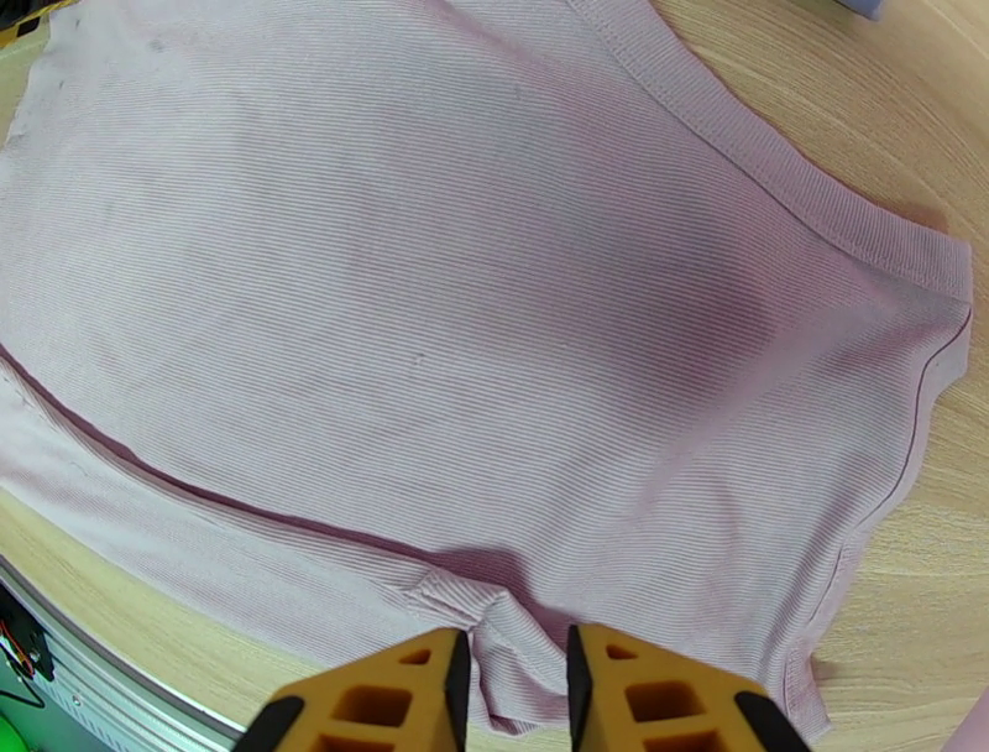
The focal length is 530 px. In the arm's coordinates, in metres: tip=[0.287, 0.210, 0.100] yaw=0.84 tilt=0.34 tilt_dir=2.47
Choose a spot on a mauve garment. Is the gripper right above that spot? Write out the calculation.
Mauve garment: at (458, 319)
Where the gripper would land: (524, 491)
Error right in the picture ≈ -0.022 m
Error up in the picture ≈ 0.061 m
Picture right, in the arm's axes = (cos(yaw), sin(yaw)) = (cos(0.84), sin(0.84)) = (0.667, 0.745)
Picture up, in the arm's axes = (-sin(yaw), cos(yaw)) = (-0.745, 0.667)
Move = error right × picture right + error up × picture up = -0.022 × (0.667, 0.745) + 0.061 × (-0.745, 0.667) = (-0.060, 0.024) m
Goal = tip + move = (0.287, 0.210) + (-0.060, 0.024) = (0.227, 0.234) m
Length of the move = √((-0.060)² + 0.024²) = 0.065 m
Lined up (within 0.02 m)? 0.065 ≥ 0.02, so no
